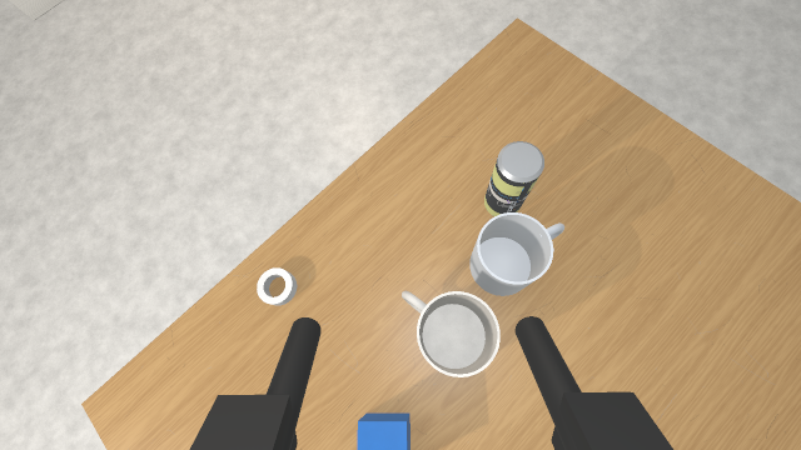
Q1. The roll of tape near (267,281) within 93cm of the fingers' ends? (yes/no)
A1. Yes

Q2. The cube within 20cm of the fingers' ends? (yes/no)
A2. No

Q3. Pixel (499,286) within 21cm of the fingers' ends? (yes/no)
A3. No

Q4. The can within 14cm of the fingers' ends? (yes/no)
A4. No

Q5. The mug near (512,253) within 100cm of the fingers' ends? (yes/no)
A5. Yes

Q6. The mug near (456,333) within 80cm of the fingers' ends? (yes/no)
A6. Yes

